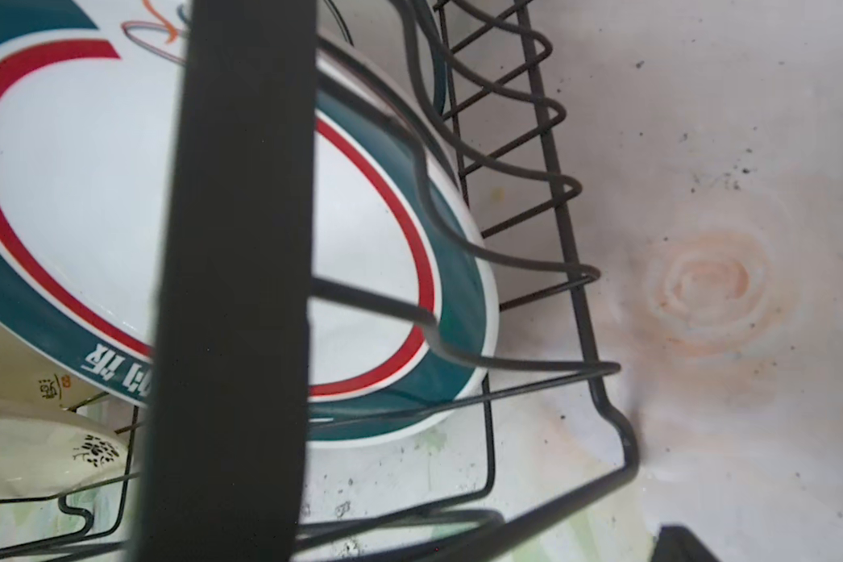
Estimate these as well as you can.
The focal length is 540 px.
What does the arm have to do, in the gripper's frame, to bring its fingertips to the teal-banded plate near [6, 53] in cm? left: 10.8 / up: 6.8 / forward: 7.9
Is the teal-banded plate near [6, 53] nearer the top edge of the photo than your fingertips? yes
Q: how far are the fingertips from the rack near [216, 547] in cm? 5.8
